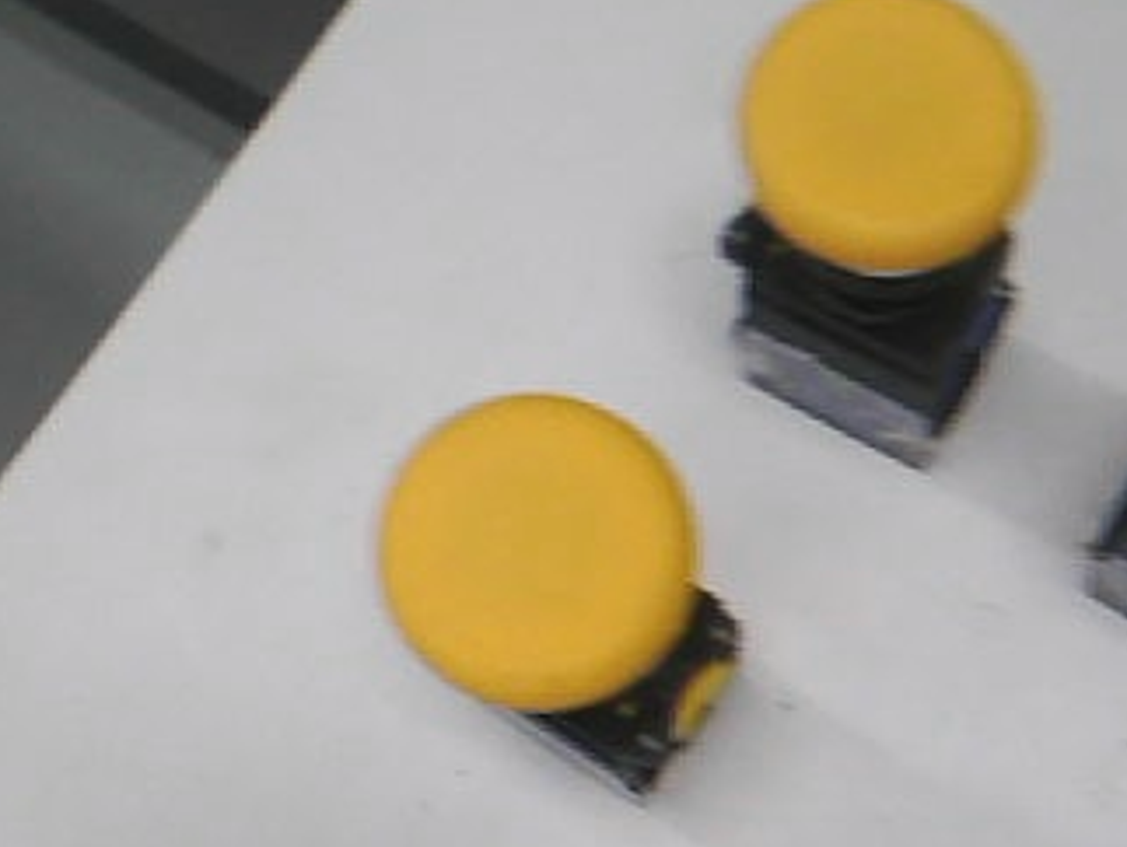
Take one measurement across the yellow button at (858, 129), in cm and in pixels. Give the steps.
Actual size: about 3.6 cm
Edge pixels: (743, 129), (1037, 129)
Size in pixels = 1037 - 743 = 294 px
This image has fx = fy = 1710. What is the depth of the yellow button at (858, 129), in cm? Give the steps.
Depth = focal length * actual size / size in pixels = 1710 * 3.6 / 294 = 20.9 cm
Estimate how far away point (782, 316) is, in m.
0.25
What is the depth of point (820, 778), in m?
0.27
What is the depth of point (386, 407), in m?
0.28
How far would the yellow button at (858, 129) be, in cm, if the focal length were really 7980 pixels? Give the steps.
Depth = focal length * actual size / size in pixels = 7980 * 3.6 / 294 = 97.7 cm
